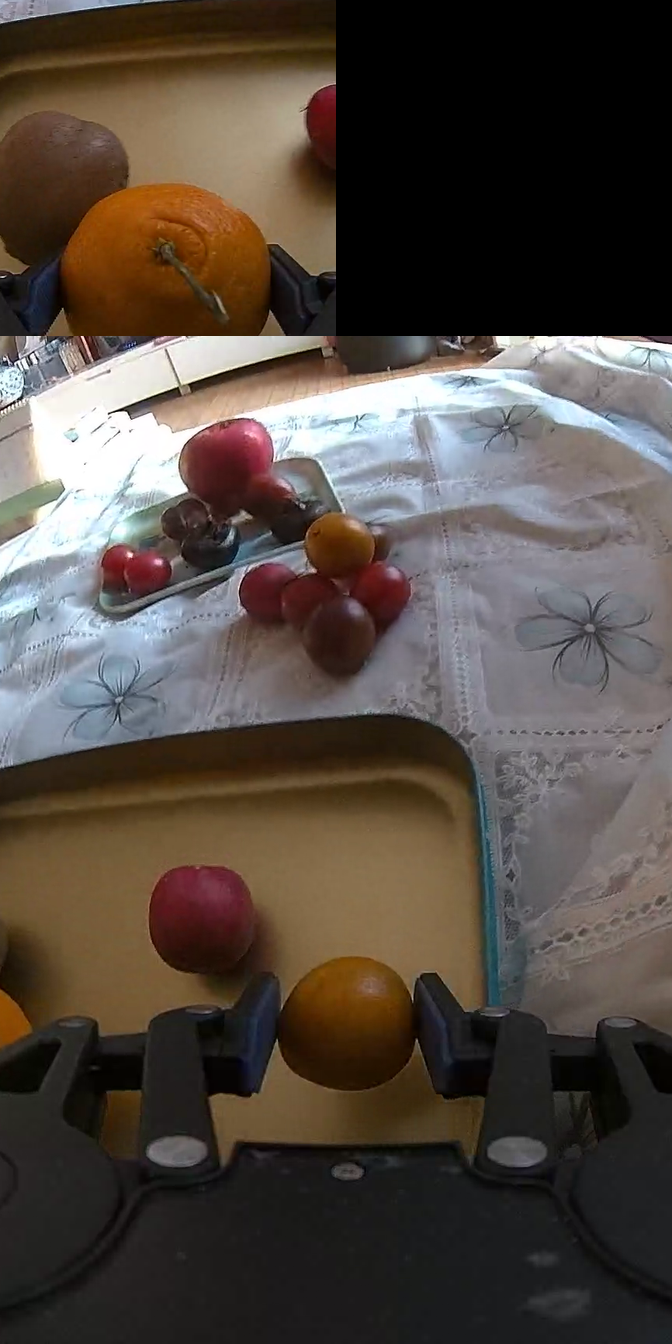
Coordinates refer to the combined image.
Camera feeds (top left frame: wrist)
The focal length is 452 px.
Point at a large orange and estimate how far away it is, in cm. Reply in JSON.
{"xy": [165, 277], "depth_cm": 10.6}
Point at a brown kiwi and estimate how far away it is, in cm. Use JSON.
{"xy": [54, 183], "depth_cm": 16.5}
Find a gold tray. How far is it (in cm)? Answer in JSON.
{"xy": [195, 20], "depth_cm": 24.0}
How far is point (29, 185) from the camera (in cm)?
16.4
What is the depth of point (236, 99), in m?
0.23
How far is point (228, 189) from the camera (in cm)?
20.6
